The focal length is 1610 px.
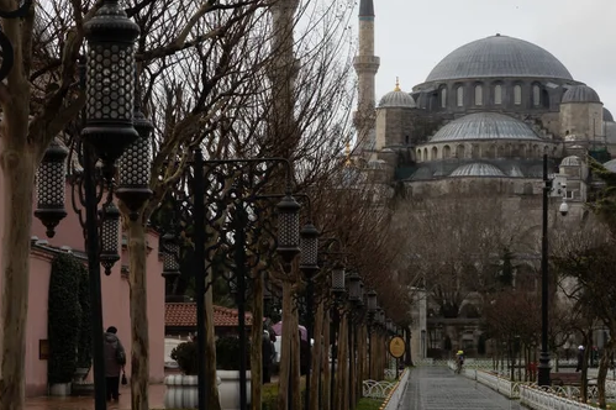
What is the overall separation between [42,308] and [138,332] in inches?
568

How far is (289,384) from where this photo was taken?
64.8ft

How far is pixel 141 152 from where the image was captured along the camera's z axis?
957cm

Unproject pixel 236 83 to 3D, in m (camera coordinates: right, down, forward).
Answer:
(-0.58, -0.99, 13.12)

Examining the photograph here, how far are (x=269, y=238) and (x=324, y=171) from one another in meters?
1.71

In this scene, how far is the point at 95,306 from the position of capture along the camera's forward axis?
838 cm

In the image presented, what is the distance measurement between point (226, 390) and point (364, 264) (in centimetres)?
1526

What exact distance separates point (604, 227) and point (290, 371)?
39.1 meters

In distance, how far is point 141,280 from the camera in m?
12.4

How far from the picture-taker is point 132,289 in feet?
40.6

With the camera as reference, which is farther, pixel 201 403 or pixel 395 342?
pixel 395 342

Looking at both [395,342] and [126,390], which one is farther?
[395,342]

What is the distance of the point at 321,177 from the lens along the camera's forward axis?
22.3 m

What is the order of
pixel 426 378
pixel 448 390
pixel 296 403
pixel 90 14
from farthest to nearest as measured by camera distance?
1. pixel 426 378
2. pixel 448 390
3. pixel 296 403
4. pixel 90 14

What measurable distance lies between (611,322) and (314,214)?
8296 millimetres

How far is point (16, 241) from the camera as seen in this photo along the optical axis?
8.05 m

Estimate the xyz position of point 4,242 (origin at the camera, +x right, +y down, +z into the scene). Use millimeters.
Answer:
(-1515, 188, 8036)

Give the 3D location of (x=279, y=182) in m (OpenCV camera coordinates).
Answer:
(-0.37, -0.30, 20.92)

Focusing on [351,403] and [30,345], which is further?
[351,403]

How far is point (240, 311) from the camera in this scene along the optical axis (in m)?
14.5

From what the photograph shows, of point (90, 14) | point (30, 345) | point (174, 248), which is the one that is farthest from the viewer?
point (30, 345)

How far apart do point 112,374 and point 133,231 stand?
11.8 metres

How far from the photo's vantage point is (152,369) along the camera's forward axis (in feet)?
122
